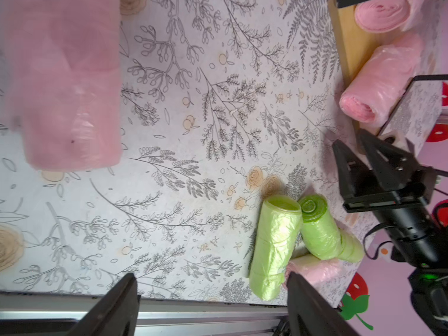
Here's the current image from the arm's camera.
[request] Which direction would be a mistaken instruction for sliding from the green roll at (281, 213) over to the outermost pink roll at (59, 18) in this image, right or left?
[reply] Right
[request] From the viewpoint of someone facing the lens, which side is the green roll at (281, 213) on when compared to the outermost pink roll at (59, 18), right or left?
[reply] Left
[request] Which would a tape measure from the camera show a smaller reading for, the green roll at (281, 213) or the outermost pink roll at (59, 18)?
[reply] The outermost pink roll
